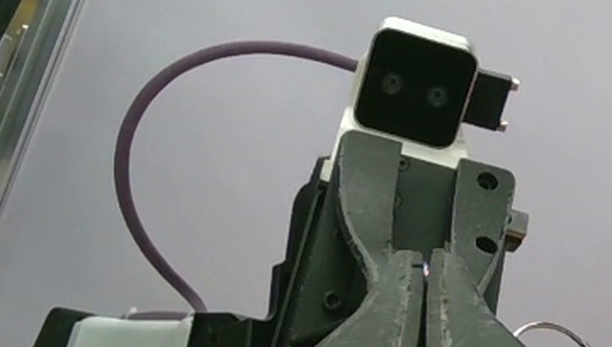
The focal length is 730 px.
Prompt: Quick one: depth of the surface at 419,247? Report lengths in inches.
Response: 9.5 inches

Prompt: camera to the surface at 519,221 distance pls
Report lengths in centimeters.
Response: 26.4 centimeters

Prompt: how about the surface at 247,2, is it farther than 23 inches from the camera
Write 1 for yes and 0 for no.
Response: 1

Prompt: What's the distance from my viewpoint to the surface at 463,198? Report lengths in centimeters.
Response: 23.9 centimeters

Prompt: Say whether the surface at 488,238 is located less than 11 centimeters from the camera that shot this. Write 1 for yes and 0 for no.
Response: 0

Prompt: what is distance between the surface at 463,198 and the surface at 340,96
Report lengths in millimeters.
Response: 517 millimeters

